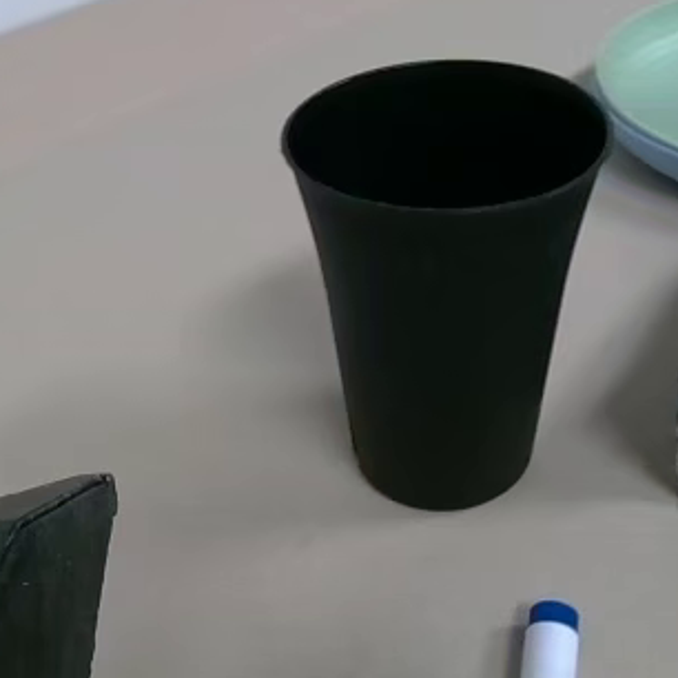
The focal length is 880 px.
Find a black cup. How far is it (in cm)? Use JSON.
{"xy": [442, 300], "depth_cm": 19.3}
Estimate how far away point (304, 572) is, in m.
0.238
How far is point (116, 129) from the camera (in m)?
0.439
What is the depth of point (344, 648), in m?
0.221
